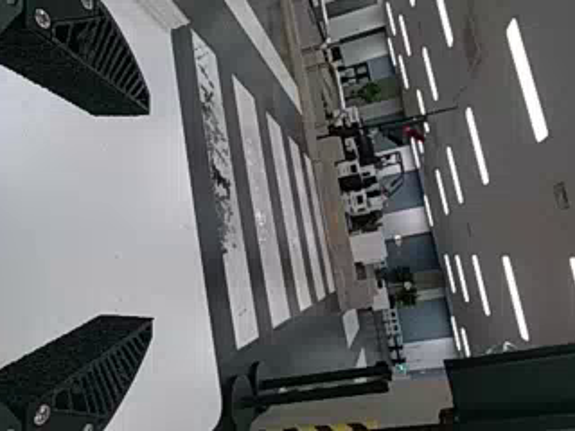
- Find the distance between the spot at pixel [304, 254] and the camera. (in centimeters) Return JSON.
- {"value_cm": 474.5}
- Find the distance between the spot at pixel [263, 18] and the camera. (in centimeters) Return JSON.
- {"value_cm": 522.1}
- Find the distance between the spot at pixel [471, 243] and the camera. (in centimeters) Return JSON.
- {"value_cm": 822.5}
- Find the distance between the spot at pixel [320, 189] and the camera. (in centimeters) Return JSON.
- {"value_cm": 710.6}
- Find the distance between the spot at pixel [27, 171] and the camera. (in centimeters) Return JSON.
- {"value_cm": 38.0}
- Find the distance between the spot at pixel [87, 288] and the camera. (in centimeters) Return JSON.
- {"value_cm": 42.0}
